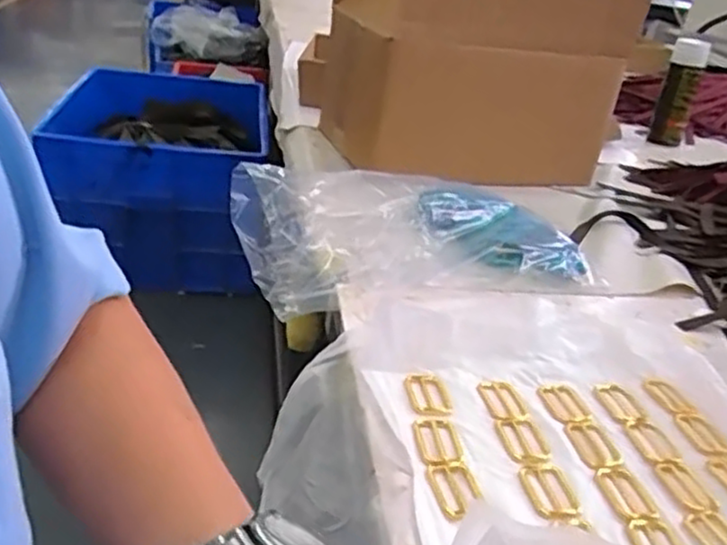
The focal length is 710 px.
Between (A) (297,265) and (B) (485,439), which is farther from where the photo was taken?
(A) (297,265)

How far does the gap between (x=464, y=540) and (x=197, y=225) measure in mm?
1805

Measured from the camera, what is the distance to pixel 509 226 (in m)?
0.81

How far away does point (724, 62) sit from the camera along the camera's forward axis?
229.7 centimetres

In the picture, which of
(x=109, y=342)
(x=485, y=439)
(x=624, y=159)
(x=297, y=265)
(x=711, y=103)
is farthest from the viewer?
(x=711, y=103)

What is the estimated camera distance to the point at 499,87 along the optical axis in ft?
3.88

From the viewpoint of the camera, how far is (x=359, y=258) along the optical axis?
77.2cm

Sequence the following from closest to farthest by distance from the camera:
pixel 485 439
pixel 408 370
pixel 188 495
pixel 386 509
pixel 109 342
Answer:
pixel 188 495 < pixel 109 342 < pixel 386 509 < pixel 485 439 < pixel 408 370

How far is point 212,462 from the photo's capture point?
13.25 inches

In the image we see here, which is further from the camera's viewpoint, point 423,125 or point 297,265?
point 423,125

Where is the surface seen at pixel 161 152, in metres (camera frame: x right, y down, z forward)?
(-0.569, -0.339, 2.006)

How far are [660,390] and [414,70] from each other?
2.818ft

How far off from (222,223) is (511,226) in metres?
1.39

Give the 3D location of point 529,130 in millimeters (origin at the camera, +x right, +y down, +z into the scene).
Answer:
(280, -239, 1202)

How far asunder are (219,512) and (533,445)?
271mm

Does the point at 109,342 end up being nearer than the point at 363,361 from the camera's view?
Yes

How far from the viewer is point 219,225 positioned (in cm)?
206.9

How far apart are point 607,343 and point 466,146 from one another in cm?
77.0

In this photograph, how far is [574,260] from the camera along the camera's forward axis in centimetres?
76.7

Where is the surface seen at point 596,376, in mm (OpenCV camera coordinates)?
(196, 88, 600)

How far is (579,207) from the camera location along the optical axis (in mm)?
1049

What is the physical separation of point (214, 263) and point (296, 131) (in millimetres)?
1022

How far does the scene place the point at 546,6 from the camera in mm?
967
